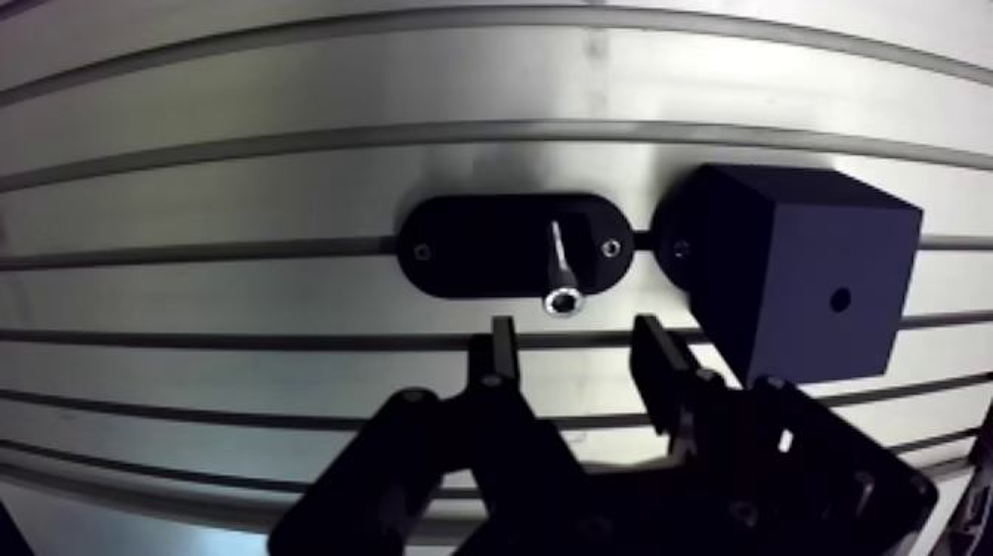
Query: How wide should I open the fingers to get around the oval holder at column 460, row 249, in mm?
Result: 44
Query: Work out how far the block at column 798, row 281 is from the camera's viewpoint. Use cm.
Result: 18
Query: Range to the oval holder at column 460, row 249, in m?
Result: 0.24
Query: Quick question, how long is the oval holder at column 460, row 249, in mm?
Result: 105
